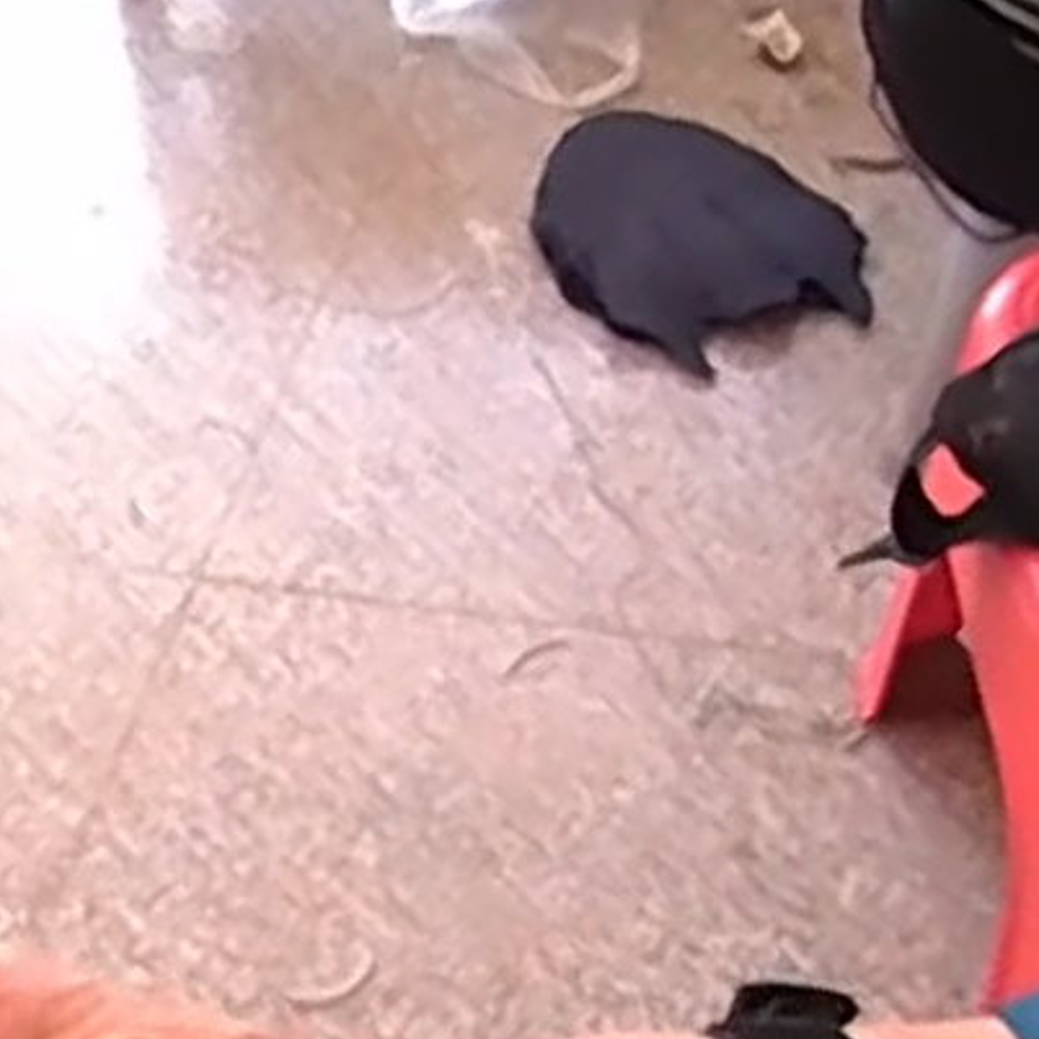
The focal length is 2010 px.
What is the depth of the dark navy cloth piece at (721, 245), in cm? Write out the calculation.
Edge pixels: (545, 159), (866, 328)
Physical size ≈ 28.5 cm
Size in the image = √((866 − 545)² + (328 − 159)²) = 363 px
Distance from the camera = focal length × physical size / size in the image = 2010 × 28.5 / 363 = 157.8 cm
